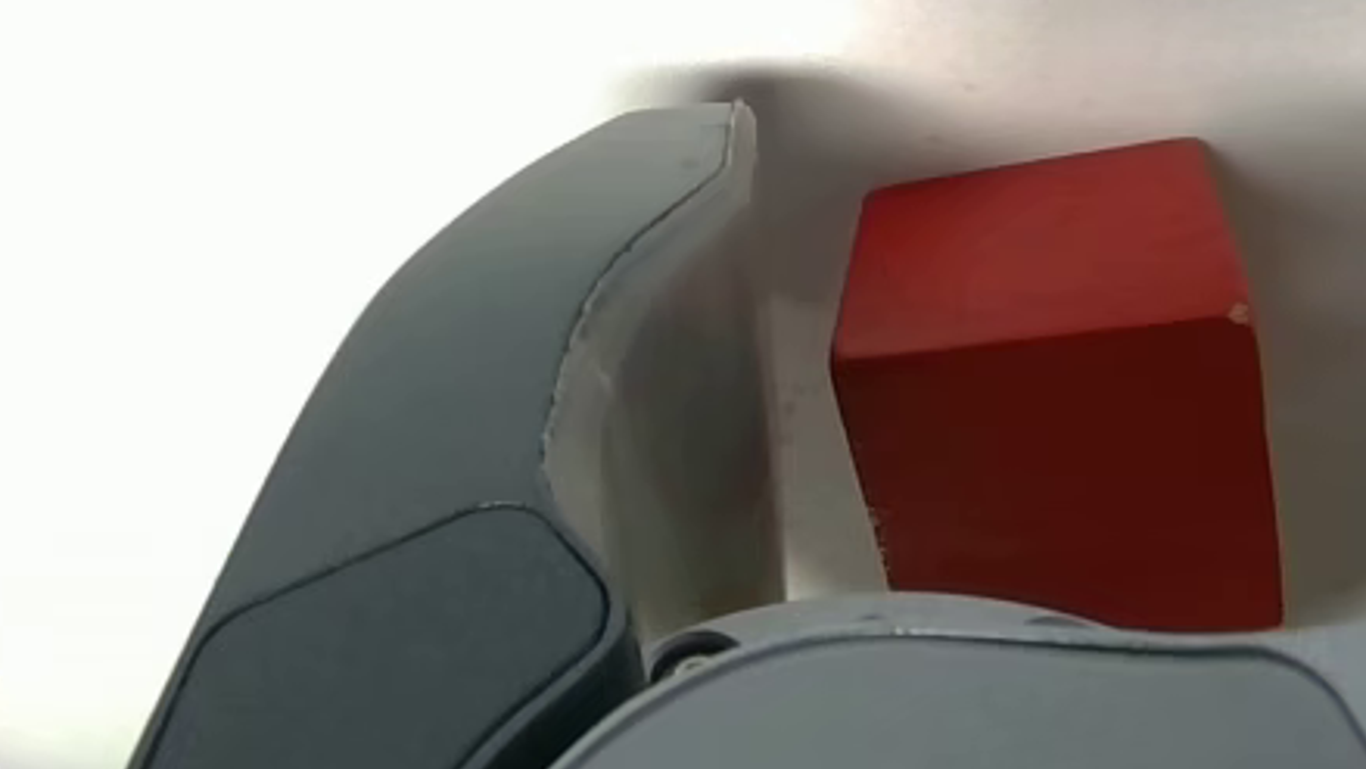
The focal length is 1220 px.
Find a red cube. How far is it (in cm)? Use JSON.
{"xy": [1043, 344], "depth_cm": 11.5}
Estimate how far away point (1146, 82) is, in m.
0.14
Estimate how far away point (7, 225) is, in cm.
18.4
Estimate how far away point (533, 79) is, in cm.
15.4
